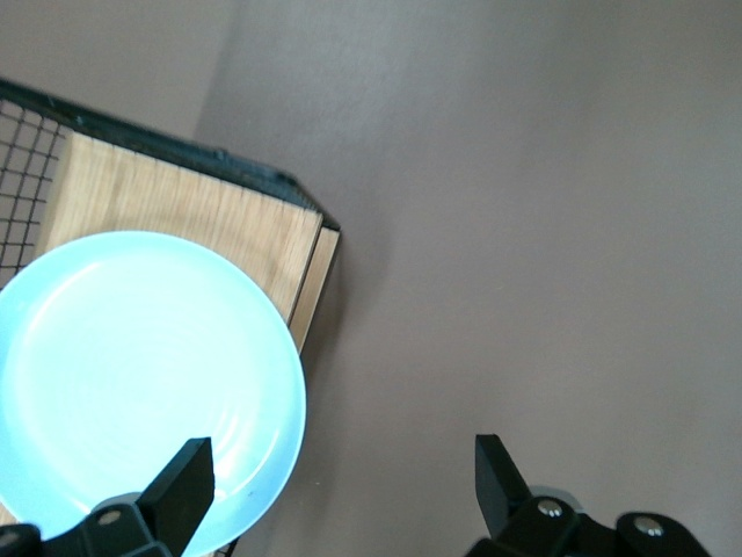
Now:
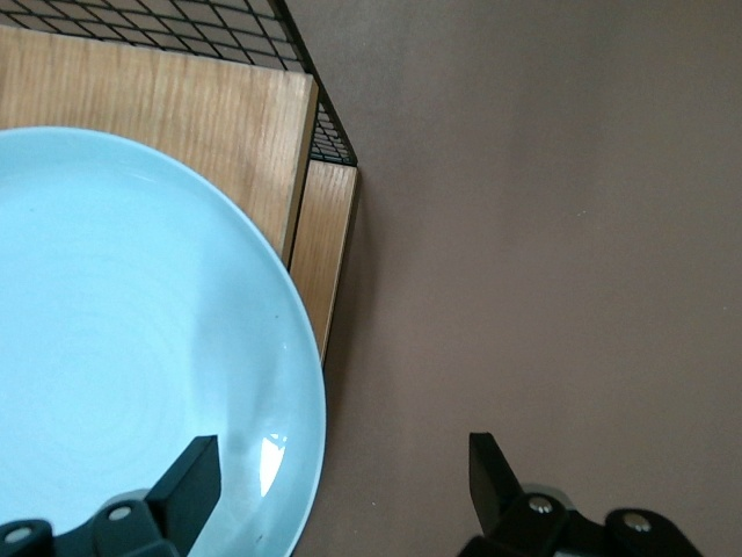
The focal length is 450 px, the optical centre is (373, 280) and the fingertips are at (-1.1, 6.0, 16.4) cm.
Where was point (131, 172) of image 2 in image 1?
[197, 262]
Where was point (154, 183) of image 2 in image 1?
[215, 271]
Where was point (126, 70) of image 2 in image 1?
[203, 191]
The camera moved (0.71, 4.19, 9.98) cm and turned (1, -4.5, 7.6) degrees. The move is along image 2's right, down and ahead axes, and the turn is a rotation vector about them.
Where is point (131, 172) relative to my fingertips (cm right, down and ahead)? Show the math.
Same point in image 1: (197, 262)
Lens distortion: small
Corrected for the turn = (197, 262) rotated by (-1, 4.5, -7.6) degrees = (236, 291)
Shift in y = 291 - 172 = 119 px
Pixels from centre = 291 - 280 = 11 px
Depth = (focal length × move down - pixels from centre × move ahead) / shift = (450 × 4.19 - 11 × 9.98) / 119 = (1885.5 - 109.78) / 119 = 1775.72 / 119 = 14.9 cm
Right of the camera = (x - centre x) × depth / focal length = (131 - 373) × 14.9 / 450 = -8.0 cm
Down from the camera = (y - centre y) × depth / focal length = (172 - 280) × 14.9 / 450 = -3.6 cm
From the fingertips = (right, down, depth) - fingertips = (-8.0, -3.6, 14.9) - (-1.1, 6.0, 16.4) = (-6.9, -9.6, -1.5) cm
Between the fingers? no
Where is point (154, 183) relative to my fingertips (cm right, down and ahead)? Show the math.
Same point in image 1: (215, 271)
Lens distortion: small
Corrected for the turn = (215, 271) rotated by (-1, 4.5, -7.6) degrees = (254, 297)
Shift in y = 297 - 183 = 114 px
Pixels from centre = 297 - 280 = 17 px
Depth = (focal length × move down - pixels from centre × move ahead) / shift = (450 × 4.19 - 17 × 9.98) / 114 = (1885.5 - 169.66) / 114 = 1715.84 / 114 = 15.1 cm
Right of the camera = (x - centre x) × depth / focal length = (154 - 373) × 15.1 / 450 = -7.3 cm
Down from the camera = (y - centre y) × depth / focal length = (183 - 280) × 15.1 / 450 = -3.3 cm
From the fingertips = (right, down, depth) - fingertips = (-7.3, -3.3, 15.1) - (-1.1, 6.0, 16.4) = (-6.2, -9.3, -1.3) cm
Between the fingers? no
